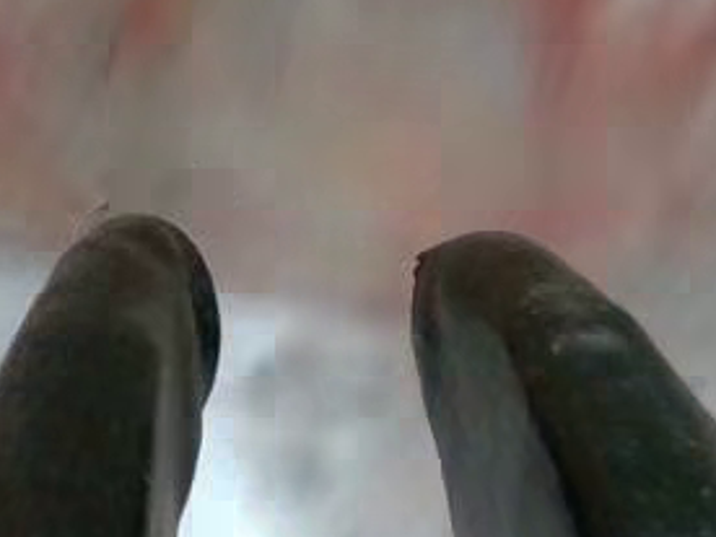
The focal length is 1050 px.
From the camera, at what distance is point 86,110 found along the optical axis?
360mm

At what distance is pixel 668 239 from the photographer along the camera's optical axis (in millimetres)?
402

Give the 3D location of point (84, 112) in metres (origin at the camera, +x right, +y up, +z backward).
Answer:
(-0.097, 0.055, -0.363)

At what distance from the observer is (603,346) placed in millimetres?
72

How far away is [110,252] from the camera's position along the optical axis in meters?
0.09

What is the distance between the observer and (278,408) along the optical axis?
29.13 inches

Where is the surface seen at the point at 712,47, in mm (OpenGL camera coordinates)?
(96, 60, -295)

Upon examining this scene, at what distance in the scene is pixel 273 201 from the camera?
0.41 meters

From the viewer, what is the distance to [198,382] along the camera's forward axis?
8.0cm

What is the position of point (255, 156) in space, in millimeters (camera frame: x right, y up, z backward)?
(-38, 41, -377)

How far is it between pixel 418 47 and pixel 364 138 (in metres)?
0.06

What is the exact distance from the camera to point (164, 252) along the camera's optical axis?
0.09 meters

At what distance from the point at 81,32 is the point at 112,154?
0.08 metres

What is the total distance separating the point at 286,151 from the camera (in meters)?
0.37
